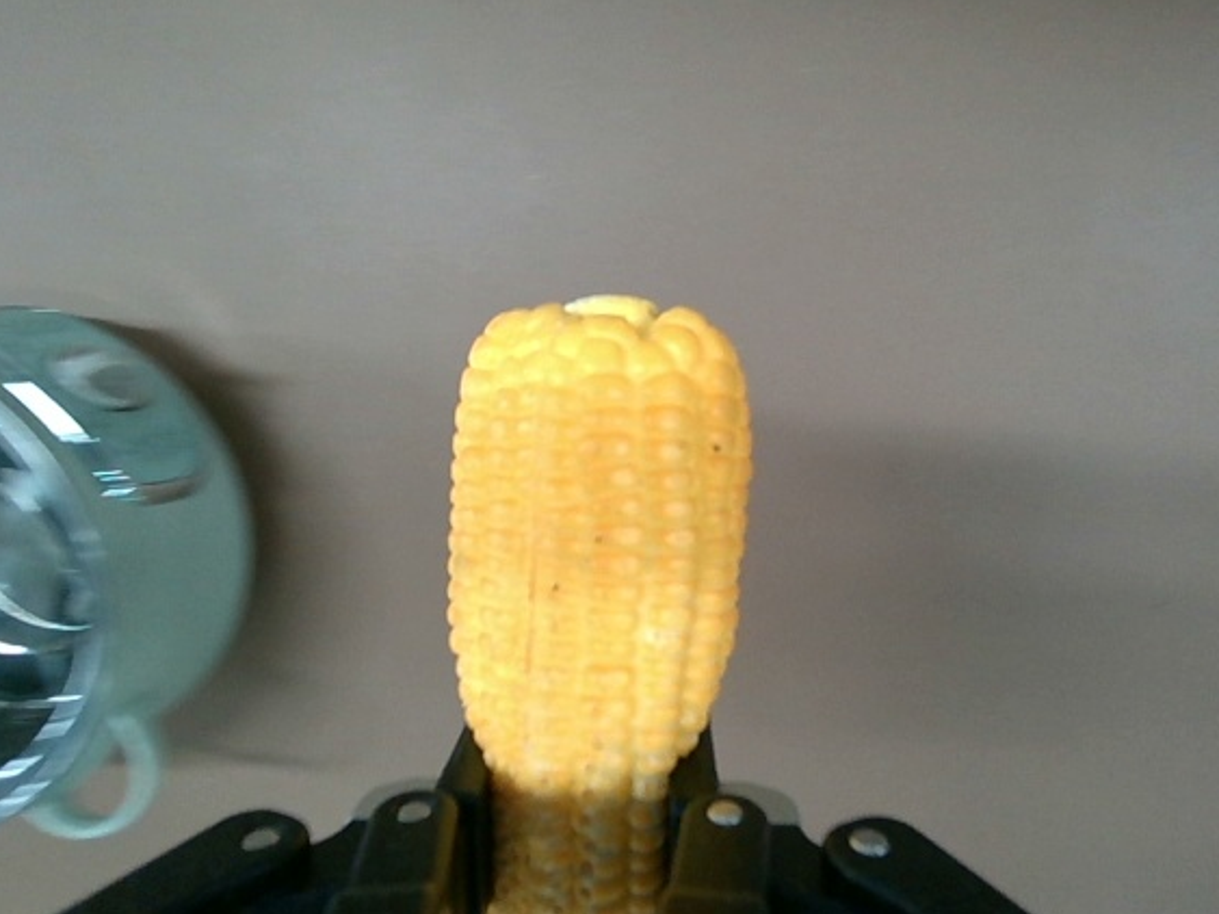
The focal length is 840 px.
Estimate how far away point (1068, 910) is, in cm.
50.1
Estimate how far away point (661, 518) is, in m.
0.13
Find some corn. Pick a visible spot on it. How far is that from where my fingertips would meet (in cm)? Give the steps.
Where the fingertips would meet: at (595, 750), depth ≈ 16.4 cm
Corn: at (605, 419), depth ≈ 12.5 cm
Forward = object depth - fingertip depth = 12.5 - 16.4 = -3.9 cm
Right of the fingertips ≈ 0.4 cm
Down from the fingertips ≈ -6.4 cm
Straight-line distance = √(forward² + right² + down²) = √((-3.9)² + 0.4² + (-6.4)²) = 7.5 cm
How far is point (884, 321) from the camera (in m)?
0.45
